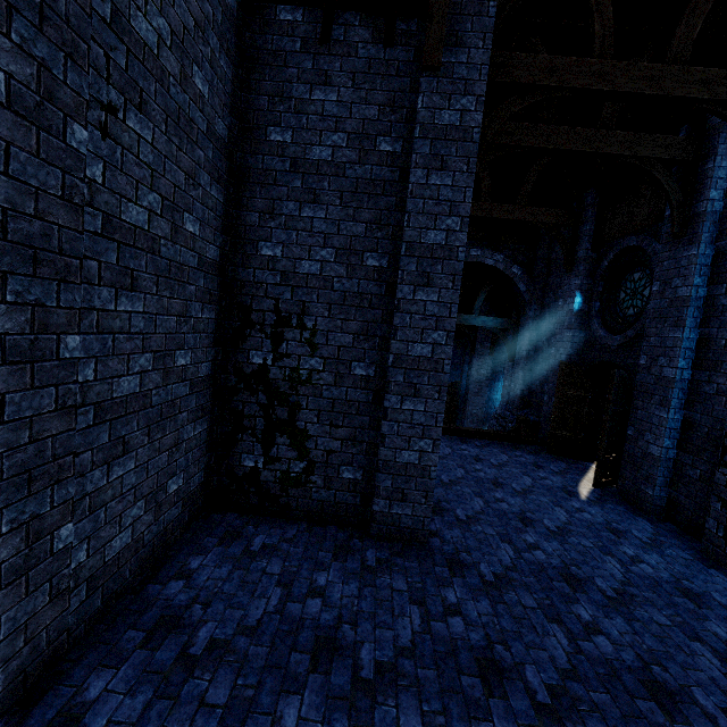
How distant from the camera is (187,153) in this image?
13.0 feet

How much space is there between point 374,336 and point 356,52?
381 cm

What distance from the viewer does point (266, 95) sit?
4980 millimetres

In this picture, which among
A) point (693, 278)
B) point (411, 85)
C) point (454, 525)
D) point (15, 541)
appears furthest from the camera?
point (693, 278)

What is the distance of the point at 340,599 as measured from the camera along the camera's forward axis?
395 centimetres

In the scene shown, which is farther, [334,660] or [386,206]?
[386,206]

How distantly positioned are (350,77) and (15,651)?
22.1ft

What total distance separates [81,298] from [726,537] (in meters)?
8.53

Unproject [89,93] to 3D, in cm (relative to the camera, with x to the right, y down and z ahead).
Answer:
(-200, -196, 265)

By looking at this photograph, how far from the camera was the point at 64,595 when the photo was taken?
2.93m

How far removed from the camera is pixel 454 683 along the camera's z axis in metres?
3.12

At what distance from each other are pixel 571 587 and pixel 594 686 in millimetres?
1440

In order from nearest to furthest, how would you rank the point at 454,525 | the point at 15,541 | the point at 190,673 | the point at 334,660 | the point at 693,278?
the point at 15,541 → the point at 190,673 → the point at 334,660 → the point at 454,525 → the point at 693,278

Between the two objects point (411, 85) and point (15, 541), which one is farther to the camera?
point (411, 85)

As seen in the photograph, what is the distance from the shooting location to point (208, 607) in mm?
3654

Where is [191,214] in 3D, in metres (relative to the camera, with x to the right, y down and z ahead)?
(-1.97, -1.71, 4.17)

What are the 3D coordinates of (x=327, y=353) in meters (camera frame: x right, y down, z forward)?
(-0.52, -0.14, 5.25)

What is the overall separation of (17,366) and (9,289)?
0.49m

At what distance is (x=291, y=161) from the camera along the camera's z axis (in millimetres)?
5039

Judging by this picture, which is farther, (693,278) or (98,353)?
(693,278)

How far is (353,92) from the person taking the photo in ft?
16.2

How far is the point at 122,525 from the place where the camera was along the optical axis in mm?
3549

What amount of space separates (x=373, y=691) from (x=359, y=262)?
4.63m
